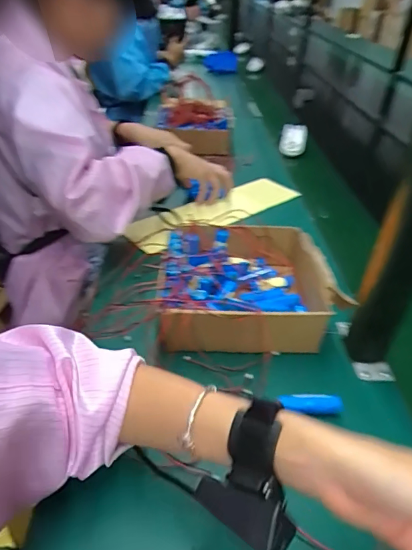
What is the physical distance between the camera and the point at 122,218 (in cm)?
61.3

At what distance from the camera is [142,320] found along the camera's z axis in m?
0.496

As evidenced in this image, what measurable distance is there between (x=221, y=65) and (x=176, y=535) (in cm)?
202.0

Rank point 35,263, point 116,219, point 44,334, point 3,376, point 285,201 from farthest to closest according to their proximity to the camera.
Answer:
point 285,201
point 35,263
point 116,219
point 44,334
point 3,376

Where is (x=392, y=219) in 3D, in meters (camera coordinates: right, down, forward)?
(0.199, -0.059, 0.435)

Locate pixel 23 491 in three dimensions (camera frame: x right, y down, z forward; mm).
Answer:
(-133, 157, 298)

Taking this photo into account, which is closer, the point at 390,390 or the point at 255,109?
the point at 390,390

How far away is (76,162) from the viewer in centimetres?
58.3

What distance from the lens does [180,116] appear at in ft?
3.557

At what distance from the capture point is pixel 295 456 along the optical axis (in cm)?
27.6

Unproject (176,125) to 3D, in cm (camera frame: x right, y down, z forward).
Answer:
(-7.4, -38.0, 103.9)

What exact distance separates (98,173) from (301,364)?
387 mm

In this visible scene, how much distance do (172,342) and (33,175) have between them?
0.351 meters

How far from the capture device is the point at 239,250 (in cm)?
63.4

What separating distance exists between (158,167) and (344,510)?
0.536m

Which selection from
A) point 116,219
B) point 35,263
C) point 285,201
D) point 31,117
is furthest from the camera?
point 285,201

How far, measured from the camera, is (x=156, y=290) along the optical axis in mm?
505

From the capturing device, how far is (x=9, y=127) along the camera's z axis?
606mm

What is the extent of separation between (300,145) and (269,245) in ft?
2.085

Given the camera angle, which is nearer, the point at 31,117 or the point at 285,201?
the point at 31,117

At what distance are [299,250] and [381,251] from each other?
17.0cm

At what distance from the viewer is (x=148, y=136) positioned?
3.139 feet

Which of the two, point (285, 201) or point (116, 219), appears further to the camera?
point (285, 201)
